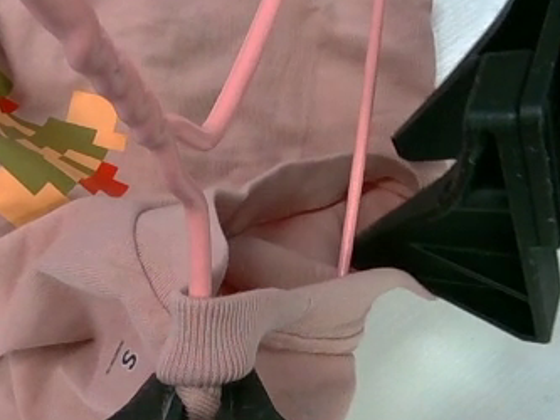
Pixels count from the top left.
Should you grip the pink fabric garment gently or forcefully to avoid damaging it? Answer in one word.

Gently

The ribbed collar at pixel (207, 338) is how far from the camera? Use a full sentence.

The distance from the camera to the ribbed collar at pixel (207, 338) is 119 millimetres.

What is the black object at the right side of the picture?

A gripper finger

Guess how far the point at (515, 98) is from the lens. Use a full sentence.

The estimated depth of the point at (515, 98) from the camera is 152 millimetres.

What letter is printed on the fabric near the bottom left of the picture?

The letter S

